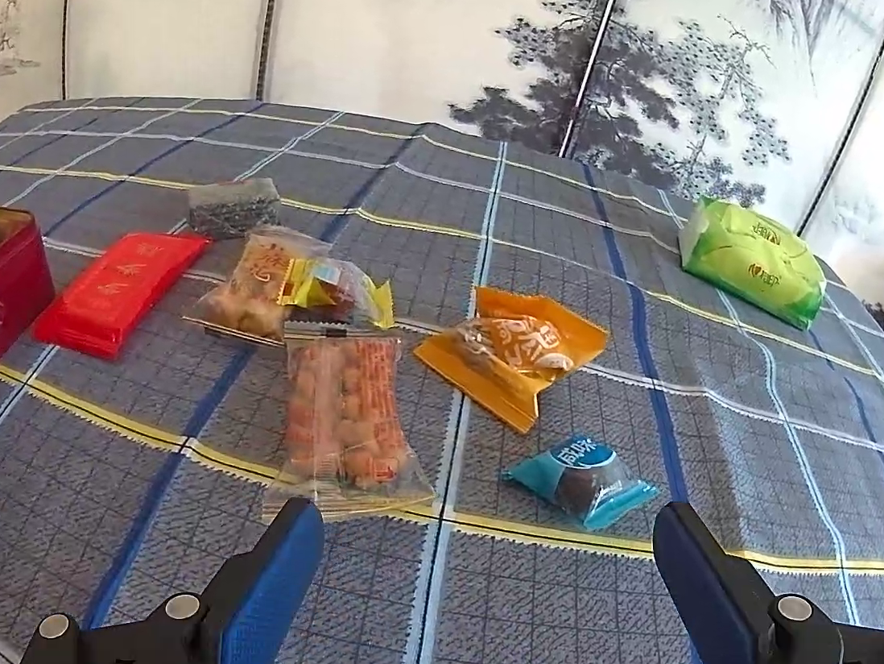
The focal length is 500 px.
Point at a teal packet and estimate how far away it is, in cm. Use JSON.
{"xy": [580, 473], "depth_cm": 17.6}
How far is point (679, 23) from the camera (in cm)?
54.6
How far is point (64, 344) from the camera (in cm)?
17.9
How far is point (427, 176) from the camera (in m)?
0.42
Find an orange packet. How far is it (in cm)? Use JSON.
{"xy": [522, 342], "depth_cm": 21.9}
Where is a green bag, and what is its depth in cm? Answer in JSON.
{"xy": [732, 247], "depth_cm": 37.0}
